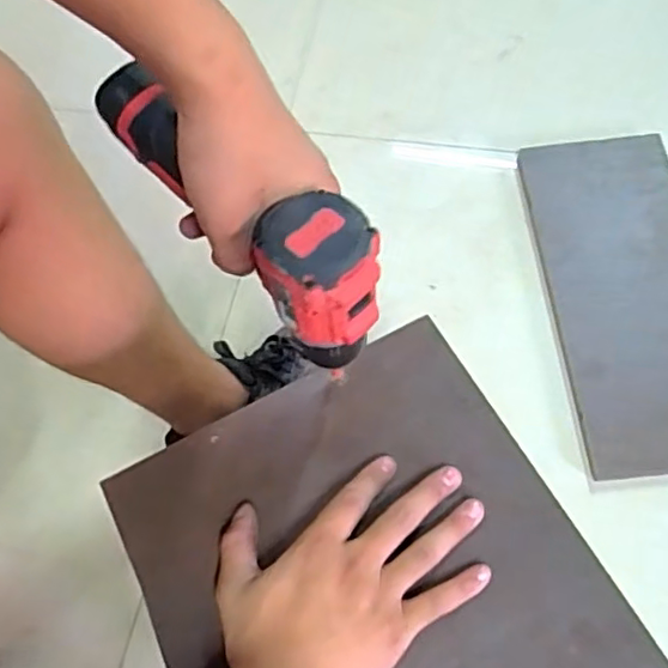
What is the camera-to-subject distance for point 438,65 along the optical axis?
1.122 metres

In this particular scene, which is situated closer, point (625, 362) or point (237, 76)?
point (237, 76)

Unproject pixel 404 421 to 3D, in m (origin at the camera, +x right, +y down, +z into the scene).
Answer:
(0.049, 0.061, 0.482)

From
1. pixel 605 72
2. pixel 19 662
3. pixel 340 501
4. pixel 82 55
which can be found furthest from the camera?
pixel 82 55

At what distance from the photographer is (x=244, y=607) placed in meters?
0.396

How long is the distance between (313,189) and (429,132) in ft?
2.426

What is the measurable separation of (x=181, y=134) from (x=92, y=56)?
3.839ft

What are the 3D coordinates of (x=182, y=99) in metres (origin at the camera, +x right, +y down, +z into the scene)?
(-0.070, -0.109, 0.338)

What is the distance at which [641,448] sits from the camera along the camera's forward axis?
0.777 m

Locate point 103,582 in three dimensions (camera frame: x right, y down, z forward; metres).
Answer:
(-0.259, 0.280, 0.789)

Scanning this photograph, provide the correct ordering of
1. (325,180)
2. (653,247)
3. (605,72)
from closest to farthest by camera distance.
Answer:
(325,180), (653,247), (605,72)

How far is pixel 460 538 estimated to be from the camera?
0.427 meters

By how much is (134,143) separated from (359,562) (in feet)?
0.897

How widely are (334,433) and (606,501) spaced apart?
438 millimetres

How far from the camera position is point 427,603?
15.98 inches

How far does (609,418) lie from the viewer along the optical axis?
2.598 ft

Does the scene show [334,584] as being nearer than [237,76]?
No

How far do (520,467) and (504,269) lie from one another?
490mm

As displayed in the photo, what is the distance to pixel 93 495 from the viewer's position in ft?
2.810

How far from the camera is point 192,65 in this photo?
0.322 meters

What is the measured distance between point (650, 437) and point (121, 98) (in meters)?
0.659

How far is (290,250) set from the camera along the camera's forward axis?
1.157 ft

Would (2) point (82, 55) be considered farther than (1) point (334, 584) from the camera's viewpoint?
Yes
